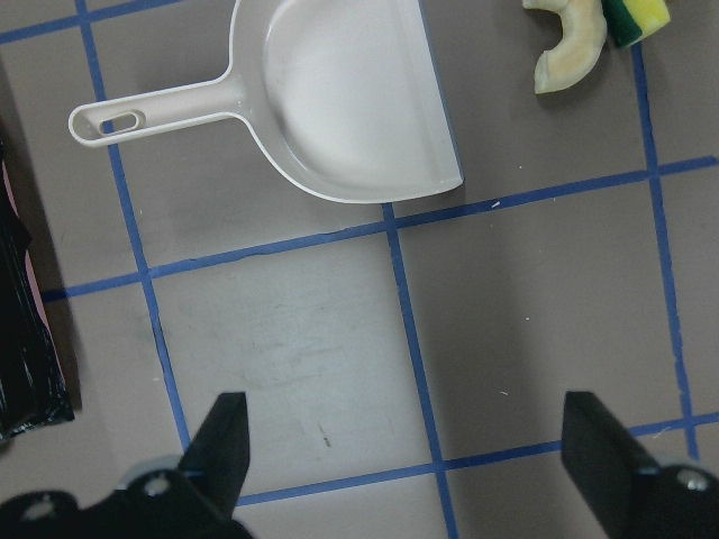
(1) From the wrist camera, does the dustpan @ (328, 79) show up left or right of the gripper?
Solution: left
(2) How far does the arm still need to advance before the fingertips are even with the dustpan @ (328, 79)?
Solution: 344 millimetres
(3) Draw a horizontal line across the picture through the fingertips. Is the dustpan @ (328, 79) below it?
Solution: no
